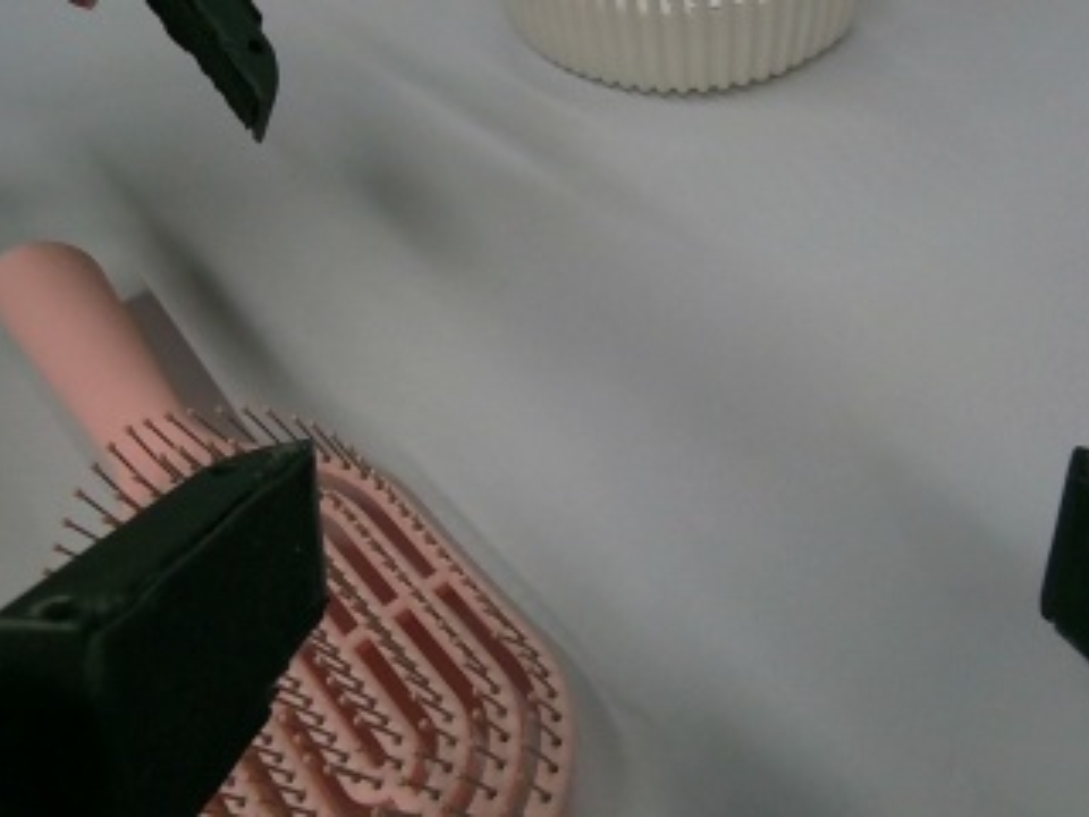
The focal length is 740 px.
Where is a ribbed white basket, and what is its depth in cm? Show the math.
Location: (641, 42)
Endpoints: (532, 45), (828, 45)
Size in the image = 828 - 532 = 296 px
Actual size ≈ 10.8 cm
Depth = focal length · actual size / size in the image = 740 · 10.8 / 296 = 27.0 cm
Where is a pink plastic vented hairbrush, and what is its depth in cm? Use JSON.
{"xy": [420, 723], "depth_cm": 13.7}
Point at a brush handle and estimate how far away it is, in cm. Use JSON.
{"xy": [56, 304], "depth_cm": 19.9}
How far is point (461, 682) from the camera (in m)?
0.143
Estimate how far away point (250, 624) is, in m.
0.070
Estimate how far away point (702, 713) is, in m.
0.145
